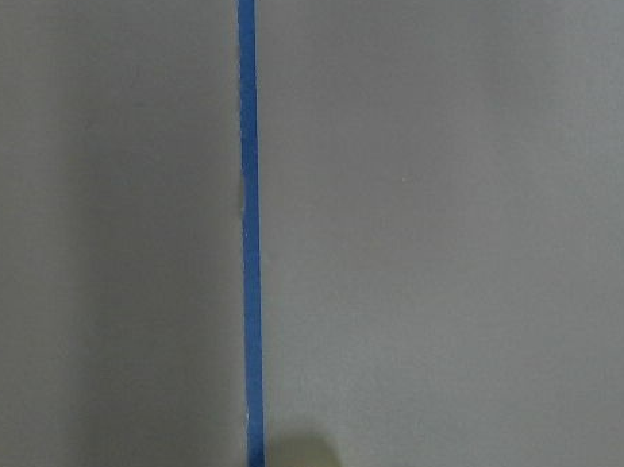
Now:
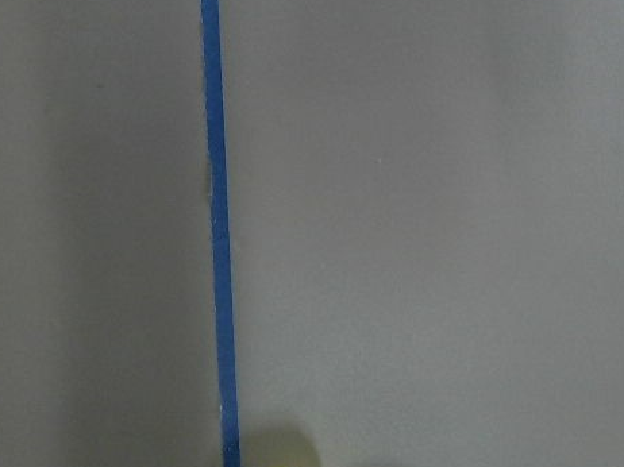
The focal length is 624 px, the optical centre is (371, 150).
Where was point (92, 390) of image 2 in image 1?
[123, 397]
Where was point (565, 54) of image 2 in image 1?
[582, 82]
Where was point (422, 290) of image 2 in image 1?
[443, 305]
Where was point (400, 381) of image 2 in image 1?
[421, 393]
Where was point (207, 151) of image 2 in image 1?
[240, 168]
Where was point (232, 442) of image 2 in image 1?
[258, 450]
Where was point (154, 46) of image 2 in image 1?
[193, 67]
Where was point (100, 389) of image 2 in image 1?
[131, 396]
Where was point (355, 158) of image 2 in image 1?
[382, 177]
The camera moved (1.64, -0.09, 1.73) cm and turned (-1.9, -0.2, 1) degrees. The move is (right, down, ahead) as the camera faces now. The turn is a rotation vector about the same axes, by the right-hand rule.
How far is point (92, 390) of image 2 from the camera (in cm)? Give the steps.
Match in image 1: (123, 397)
Lens distortion: small
Without the rotation = (123, 397) rotated by (1.9, 0.2, -1) degrees = (133, 377)
Disparity in x = 133 - 92 = 41 px
Pixels from centre = 133 - 371 = -238 px
Depth = (focal length · move right - pixels from centre · move ahead) / disparity = (624 · 1.64 - (-238) · 1.73) / 41 = (1023.36 - (-411.74)) / 41 = 1435.1 / 41 = 35.0 cm
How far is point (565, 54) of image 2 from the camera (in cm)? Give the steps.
Match in image 1: (582, 82)
Lens distortion: small
Without the rotation = (582, 82) rotated by (1.9, 0.2, -1) degrees = (584, 57)
Disparity in x = 584 - 565 = 19 px
Pixels from centre = 584 - 371 = 213 px
Depth = (focal length · move right - pixels from centre · move ahead) / disparity = (624 · 1.64 - 213 · 1.73) / 19 = (1023.36 - 368.49) / 19 = 654.87 / 19 = 34.5 cm
